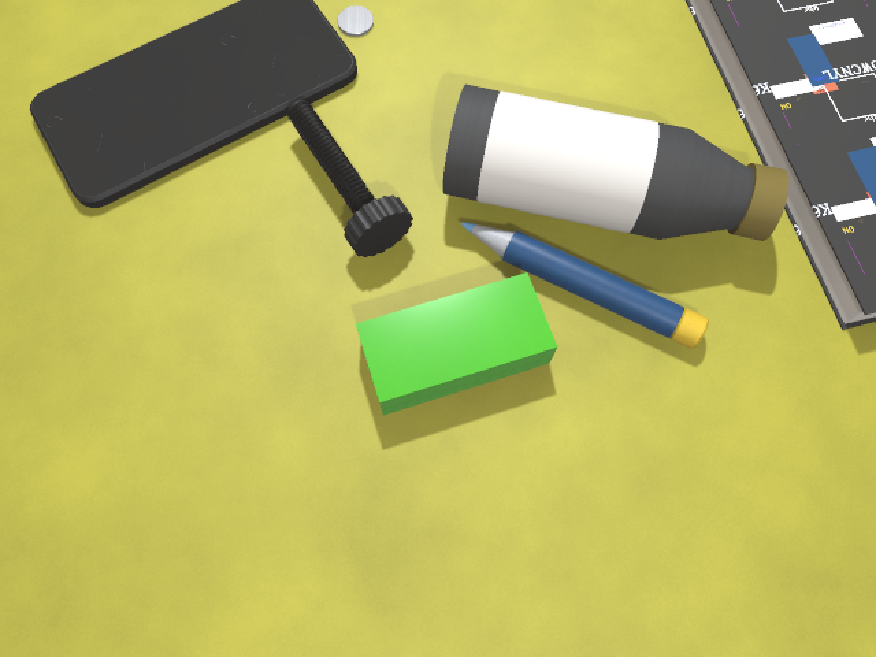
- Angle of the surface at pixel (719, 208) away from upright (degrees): 33
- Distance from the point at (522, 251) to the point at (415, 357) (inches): 2.6
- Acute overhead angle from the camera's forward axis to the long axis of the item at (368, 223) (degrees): 33
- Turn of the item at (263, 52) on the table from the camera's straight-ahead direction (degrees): 57
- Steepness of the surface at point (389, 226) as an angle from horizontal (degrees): 90
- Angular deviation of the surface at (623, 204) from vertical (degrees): 26
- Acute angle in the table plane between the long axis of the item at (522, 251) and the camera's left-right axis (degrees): 28
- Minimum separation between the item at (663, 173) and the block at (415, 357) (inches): 1.2
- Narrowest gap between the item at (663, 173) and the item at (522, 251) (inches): 0.3
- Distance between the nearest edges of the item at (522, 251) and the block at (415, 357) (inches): 0.3
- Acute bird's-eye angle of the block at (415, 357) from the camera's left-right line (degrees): 18
